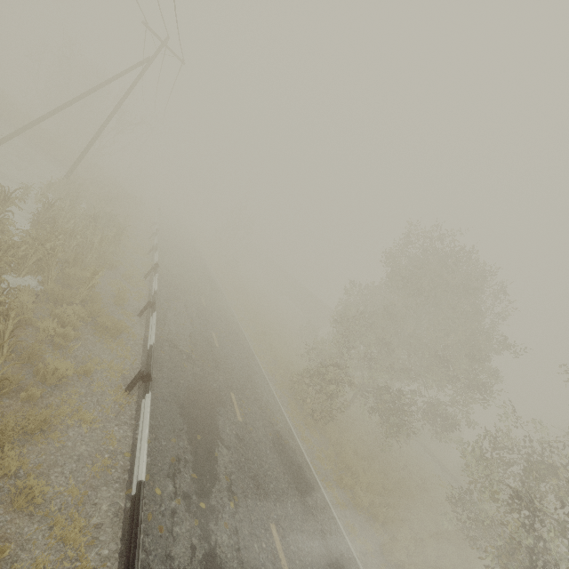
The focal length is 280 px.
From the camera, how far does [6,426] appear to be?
194 inches

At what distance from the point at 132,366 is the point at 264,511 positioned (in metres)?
5.85

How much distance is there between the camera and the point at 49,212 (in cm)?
1263

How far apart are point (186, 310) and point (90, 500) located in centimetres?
1138

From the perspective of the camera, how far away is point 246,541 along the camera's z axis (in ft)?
21.5

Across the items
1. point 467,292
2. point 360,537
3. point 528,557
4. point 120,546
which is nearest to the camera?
point 120,546

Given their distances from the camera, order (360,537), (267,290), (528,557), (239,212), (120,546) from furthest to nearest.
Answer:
1. (267,290)
2. (239,212)
3. (360,537)
4. (528,557)
5. (120,546)

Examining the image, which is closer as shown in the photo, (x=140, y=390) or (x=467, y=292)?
(x=140, y=390)

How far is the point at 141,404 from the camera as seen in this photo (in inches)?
288

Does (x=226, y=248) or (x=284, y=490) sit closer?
(x=284, y=490)

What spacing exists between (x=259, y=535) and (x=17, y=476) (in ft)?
17.3

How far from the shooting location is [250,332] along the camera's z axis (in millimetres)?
22875

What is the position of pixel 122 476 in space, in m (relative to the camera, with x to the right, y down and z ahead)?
(-3.47, 4.11, 6.08)

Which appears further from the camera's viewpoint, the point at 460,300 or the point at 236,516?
the point at 460,300

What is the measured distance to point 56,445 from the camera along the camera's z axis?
5734 mm

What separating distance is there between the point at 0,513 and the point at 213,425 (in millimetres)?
5420

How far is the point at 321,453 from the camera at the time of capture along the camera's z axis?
13.4m

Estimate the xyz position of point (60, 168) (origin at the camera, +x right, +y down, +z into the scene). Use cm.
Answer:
(-2038, -1053, 2583)

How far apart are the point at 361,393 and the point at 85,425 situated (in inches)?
662

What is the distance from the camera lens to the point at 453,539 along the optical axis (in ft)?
50.8

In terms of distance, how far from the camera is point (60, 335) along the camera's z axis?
8.17 metres

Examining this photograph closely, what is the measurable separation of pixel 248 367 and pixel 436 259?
14.5 metres

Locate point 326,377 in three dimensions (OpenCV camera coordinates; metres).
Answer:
(2.38, 5.25, 16.06)
